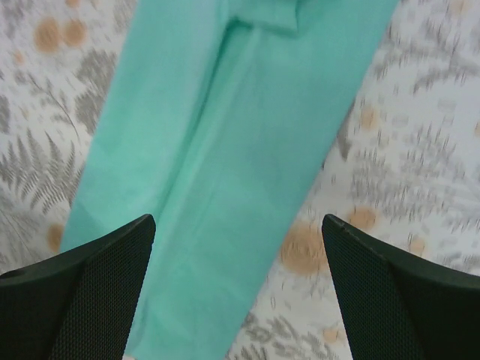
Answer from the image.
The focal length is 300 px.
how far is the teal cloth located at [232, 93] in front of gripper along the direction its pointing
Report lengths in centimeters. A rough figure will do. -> About 15 cm.
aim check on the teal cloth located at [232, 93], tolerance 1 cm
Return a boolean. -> False
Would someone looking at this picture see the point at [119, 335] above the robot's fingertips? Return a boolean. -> False.
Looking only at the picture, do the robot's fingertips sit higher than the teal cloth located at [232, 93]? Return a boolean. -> False.
